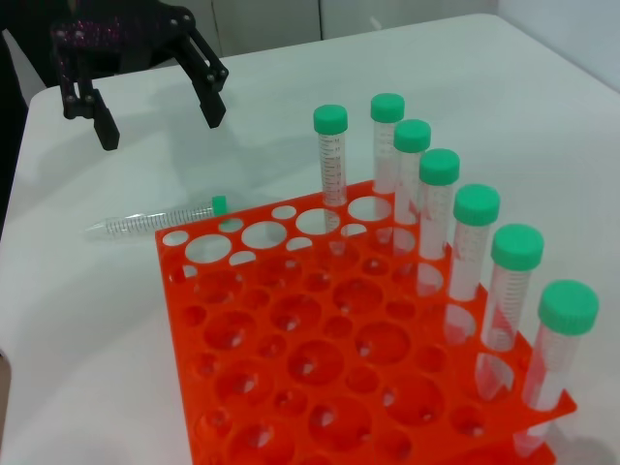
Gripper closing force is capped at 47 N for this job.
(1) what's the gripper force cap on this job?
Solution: The gripper closing force is capped at 47 N.
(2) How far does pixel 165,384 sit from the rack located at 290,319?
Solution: 4 inches
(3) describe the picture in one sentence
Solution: A red rack with round holes holds several clear capped tubes on a white surface, with another tube lying beside it and a dark gripper at the upper left.
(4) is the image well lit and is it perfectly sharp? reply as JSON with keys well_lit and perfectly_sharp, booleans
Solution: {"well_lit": true, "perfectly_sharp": false}
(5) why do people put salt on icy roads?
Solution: Salt lowers the freezing point of water, which helps melt the ice.
